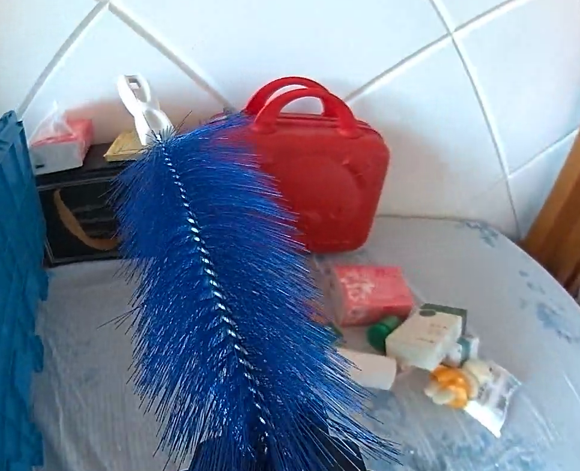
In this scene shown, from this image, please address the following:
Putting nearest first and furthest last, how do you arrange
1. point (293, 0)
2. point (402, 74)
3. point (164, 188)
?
1. point (164, 188)
2. point (293, 0)
3. point (402, 74)

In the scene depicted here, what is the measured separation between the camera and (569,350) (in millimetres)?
580

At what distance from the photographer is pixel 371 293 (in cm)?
55.1

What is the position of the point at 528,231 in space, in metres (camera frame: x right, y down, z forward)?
(0.689, -0.045, 0.916)

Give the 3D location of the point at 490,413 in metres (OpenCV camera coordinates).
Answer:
(0.300, 0.244, 0.436)

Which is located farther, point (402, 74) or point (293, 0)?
point (402, 74)

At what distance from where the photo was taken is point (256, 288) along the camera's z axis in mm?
109

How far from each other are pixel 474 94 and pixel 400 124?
19.1 cm

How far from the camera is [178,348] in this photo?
93 mm

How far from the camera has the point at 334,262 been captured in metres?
0.674

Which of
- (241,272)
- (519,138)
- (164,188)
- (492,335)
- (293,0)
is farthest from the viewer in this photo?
(519,138)

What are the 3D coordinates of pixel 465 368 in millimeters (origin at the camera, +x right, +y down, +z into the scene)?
(264, 186, 480)

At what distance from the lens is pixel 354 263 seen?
68.5cm

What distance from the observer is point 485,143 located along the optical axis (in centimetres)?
77.4

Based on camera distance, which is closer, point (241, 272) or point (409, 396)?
point (241, 272)

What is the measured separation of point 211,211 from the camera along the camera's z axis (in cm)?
12.5

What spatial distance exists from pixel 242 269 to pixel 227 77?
564 mm

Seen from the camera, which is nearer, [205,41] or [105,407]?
[105,407]

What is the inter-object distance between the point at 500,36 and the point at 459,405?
71.7cm

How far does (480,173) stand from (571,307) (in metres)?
0.401

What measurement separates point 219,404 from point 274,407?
0.045ft

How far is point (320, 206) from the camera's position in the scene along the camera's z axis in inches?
22.69

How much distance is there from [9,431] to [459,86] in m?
0.890
